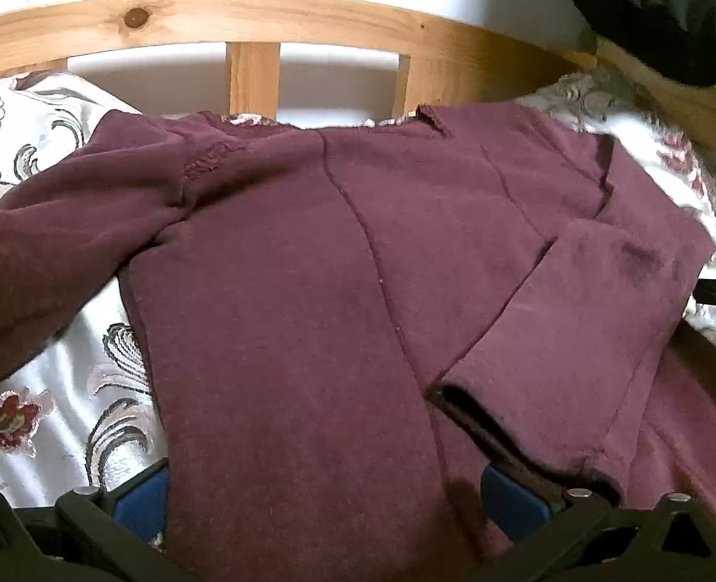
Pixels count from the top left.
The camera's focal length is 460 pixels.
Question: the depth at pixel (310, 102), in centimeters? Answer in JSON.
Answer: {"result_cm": 44}

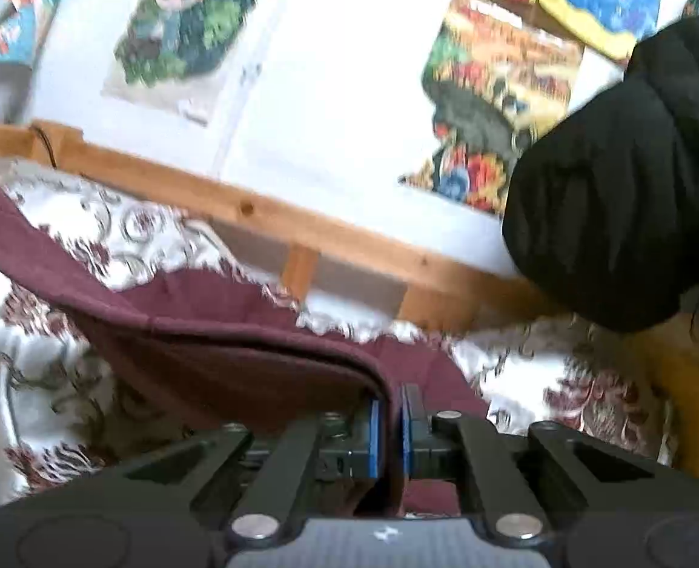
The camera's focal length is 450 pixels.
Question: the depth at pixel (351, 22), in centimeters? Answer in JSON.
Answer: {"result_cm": 68}

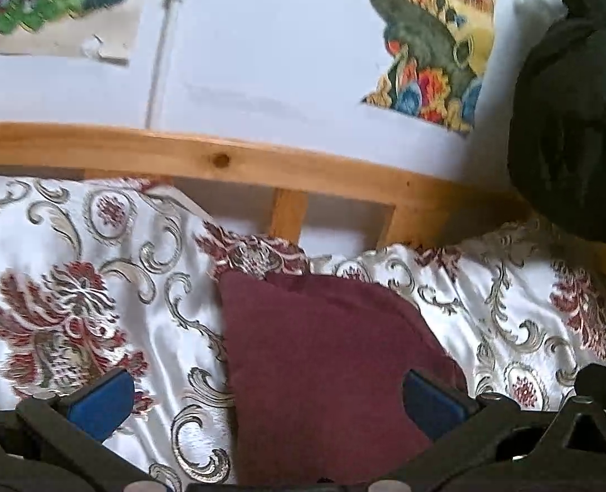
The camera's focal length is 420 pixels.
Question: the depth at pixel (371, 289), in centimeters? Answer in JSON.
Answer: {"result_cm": 52}

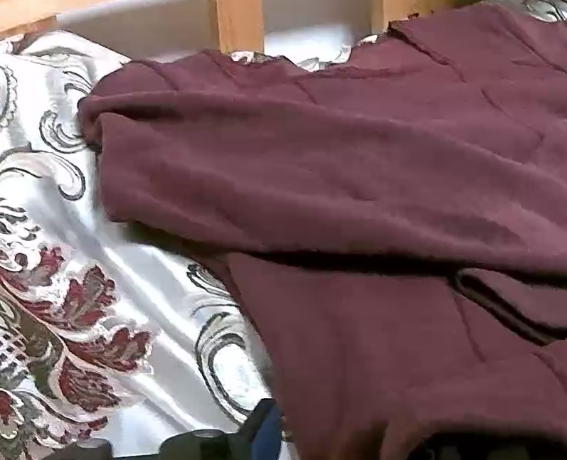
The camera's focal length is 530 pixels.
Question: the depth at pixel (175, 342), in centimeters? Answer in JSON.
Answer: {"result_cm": 24}

